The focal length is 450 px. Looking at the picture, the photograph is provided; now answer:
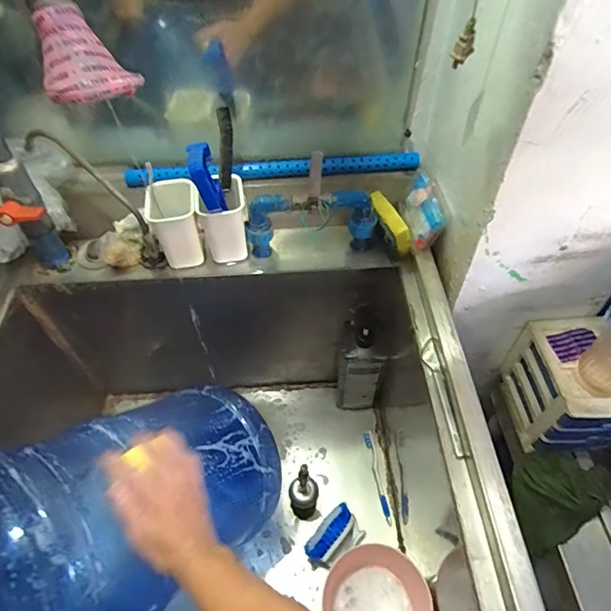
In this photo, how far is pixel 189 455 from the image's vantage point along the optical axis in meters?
0.537

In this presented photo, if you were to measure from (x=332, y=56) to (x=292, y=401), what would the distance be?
2.271 ft

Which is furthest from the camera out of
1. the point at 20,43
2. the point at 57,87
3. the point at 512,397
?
the point at 512,397

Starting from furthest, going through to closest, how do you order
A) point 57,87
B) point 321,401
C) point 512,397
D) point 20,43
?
point 321,401
point 512,397
point 20,43
point 57,87

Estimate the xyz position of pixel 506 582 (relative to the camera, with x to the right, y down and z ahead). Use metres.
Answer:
(0.198, 0.273, 0.447)

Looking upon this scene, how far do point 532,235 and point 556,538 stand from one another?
1.528 feet

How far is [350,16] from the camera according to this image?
142.4 centimetres

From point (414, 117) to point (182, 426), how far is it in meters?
0.595

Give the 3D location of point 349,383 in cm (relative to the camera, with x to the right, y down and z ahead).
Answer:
(9.0, 16.0, 92.8)

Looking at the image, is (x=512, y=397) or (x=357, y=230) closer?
(x=357, y=230)

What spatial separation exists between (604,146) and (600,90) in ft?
0.239

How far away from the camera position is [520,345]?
2.588 ft

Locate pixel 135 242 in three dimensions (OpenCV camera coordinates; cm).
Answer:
(-27.6, -10.2, 73.9)

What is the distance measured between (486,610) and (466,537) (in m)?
0.066

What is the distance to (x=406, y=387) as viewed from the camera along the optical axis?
938mm

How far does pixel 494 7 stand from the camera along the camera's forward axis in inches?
19.73

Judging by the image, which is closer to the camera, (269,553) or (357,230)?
(357,230)

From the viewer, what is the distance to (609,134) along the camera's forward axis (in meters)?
0.478

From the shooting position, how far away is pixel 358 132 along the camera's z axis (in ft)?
2.657

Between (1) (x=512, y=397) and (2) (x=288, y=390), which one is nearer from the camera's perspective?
(1) (x=512, y=397)

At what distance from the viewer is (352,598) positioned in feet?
2.332

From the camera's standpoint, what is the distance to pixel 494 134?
534mm

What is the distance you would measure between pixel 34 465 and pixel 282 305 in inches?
18.03
